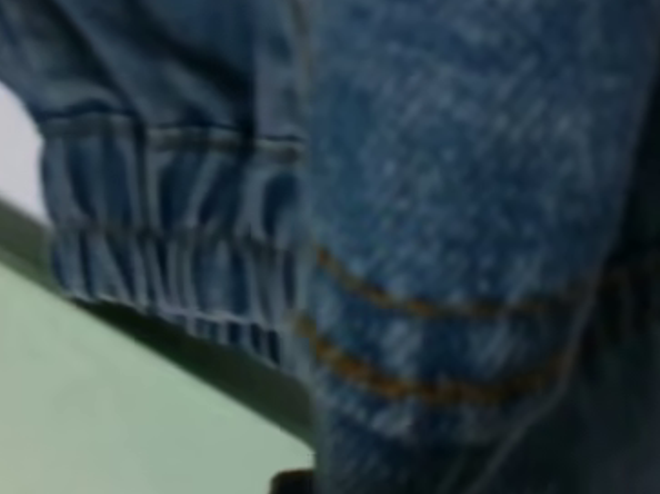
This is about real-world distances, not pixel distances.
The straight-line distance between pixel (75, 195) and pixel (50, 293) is 2.9 cm.
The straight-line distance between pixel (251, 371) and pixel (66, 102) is 7.3 cm.
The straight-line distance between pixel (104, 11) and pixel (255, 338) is 7.8 cm.
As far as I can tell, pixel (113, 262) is 24.6 cm from the camera.
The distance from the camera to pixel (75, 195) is 24.8 cm.
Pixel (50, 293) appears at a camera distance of 26.3 cm.
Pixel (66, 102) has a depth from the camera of 24.5 cm.
